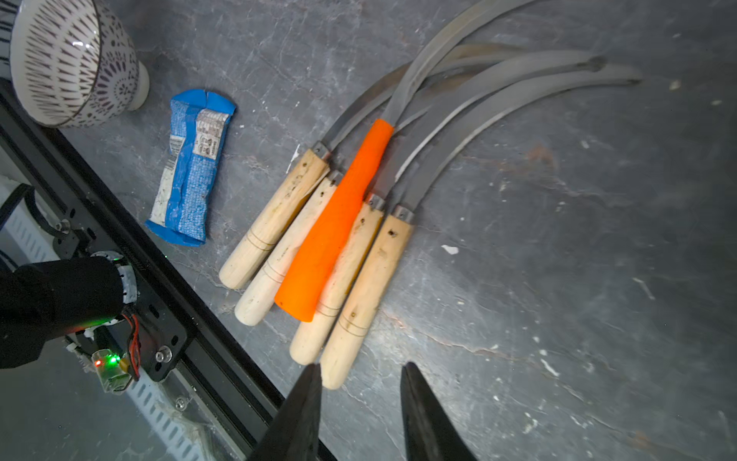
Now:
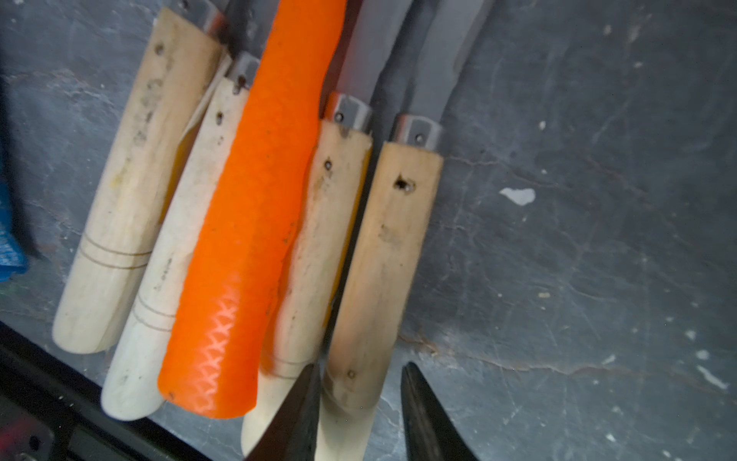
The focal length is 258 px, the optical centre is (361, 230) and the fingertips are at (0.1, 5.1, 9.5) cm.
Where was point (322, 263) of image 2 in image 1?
[351, 261]
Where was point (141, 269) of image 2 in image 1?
[268, 251]
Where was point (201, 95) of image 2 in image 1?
[314, 182]
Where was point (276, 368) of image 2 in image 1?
[320, 308]
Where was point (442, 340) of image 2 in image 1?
[407, 319]
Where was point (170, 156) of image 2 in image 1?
[295, 204]
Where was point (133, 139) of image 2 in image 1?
[284, 196]
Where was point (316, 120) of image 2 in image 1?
[360, 201]
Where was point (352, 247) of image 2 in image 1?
[366, 257]
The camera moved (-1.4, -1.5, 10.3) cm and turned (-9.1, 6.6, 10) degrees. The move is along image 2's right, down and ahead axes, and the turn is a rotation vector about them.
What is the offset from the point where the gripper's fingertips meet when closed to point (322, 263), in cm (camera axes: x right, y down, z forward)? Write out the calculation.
Match in image 1: (351, 261)
Lens distortion: small
Corrected for the turn = (351, 261) rotated by (9.1, -6.6, -10) degrees = (323, 224)
Disparity in y = 224 - 263 = -39 px
Pixels from centre = 224 - 230 = -6 px
Depth = (focal length × move down - pixels from centre × move ahead) / disparity = (258 × (-1.5) - (-6) × 10.3) / (-39) = (-387 - (-61.8)) / (-39) = -325.2 / (-39) = 8.3 cm
Right of the camera = (x - centre x) × depth / focal length = (322 - 361) × 8.3 / 258 = -1.3 cm
Down from the camera = (y - centre y) × depth / focal length = (263 - 230) × 8.3 / 258 = 1.1 cm
From the fingertips = (right, down, depth) - fingertips = (-1.3, 1.1, 8.3) - (0.1, 5.1, 9.5) = (-1.4, -4.0, -1.2) cm
If I closed now, would that point be between the fingertips? no
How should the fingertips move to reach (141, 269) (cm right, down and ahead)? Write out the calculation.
Match in image 1: (268, 251)
Lens distortion: small
Corrected for the turn = (268, 251) rotated by (9.1, -6.6, -10) degrees = (235, 229)
Disparity in x = 235 - 141 = 94 px
Pixels from centre = 235 - 361 = -126 px
Depth = (focal length × move right - pixels from centre × move ahead) / disparity = (258 × (-1.4) - (-126) × 10.3) / 94 = (-361.2 - (-1297.8)) / 94 = 936.6 / 94 = 10.0 cm
Right of the camera = (x - centre x) × depth / focal length = (141 - 361) × 10.0 / 258 = -8.5 cm
Down from the camera = (y - centre y) × depth / focal length = (269 - 230) × 10.0 / 258 = 1.5 cm
From the fingertips = (right, down, depth) - fingertips = (-8.5, 1.5, 10.0) - (0.1, 5.1, 9.5) = (-8.6, -3.6, 0.5) cm
If I closed now, would that point be between the fingertips? no
